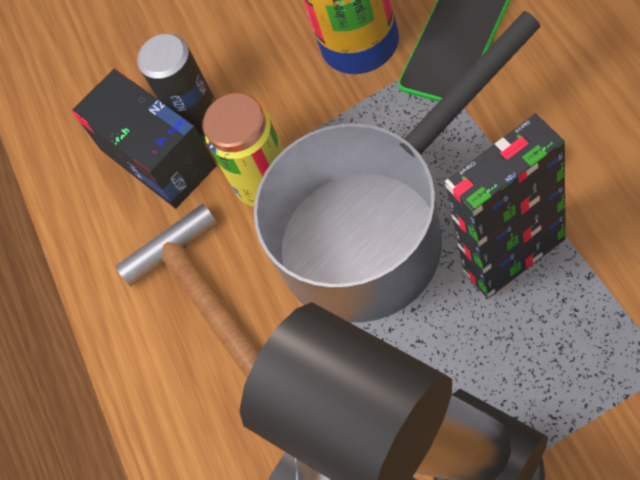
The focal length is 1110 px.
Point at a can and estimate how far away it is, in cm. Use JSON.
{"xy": [176, 78], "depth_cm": 109.7}
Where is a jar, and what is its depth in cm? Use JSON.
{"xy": [241, 142], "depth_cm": 104.1}
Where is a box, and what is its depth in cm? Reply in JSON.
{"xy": [510, 205], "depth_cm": 93.3}
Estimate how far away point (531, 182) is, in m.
0.925
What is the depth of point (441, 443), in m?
0.643
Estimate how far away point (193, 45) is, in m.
1.265
